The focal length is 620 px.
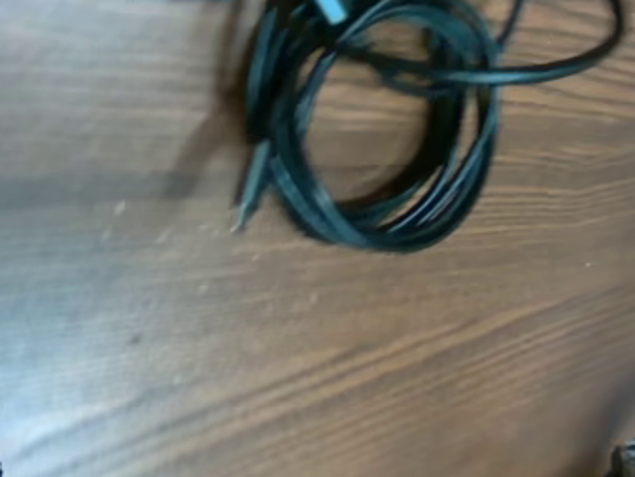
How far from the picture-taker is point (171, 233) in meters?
0.23

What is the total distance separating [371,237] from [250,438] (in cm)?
12.0

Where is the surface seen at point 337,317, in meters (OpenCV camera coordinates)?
(0.009, 0.037, 0.286)

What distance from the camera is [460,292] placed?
12.73 inches

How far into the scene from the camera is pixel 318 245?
264 millimetres

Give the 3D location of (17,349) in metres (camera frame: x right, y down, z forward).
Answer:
(-0.106, 0.039, 0.213)

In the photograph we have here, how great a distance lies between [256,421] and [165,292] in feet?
0.29

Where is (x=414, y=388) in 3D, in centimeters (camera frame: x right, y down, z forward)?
(5.3, 8.3, 33.5)

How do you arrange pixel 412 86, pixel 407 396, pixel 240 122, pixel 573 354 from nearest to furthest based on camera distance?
pixel 240 122 < pixel 412 86 < pixel 407 396 < pixel 573 354

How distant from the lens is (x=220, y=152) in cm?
22.5

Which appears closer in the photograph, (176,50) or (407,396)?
(176,50)

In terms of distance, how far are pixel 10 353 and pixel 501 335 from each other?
0.26 meters

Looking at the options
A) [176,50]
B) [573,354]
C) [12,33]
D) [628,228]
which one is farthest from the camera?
[573,354]

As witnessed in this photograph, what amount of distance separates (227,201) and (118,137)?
4.8cm

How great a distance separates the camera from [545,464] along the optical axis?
0.45 m

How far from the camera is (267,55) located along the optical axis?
0.20m

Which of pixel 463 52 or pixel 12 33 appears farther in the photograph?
pixel 463 52

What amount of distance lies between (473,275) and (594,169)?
0.09m

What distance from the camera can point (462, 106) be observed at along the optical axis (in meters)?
0.26

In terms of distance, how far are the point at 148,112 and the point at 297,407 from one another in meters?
0.16

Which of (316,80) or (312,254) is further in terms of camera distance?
(312,254)

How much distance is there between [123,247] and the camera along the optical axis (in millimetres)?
219

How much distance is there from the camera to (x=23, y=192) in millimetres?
195
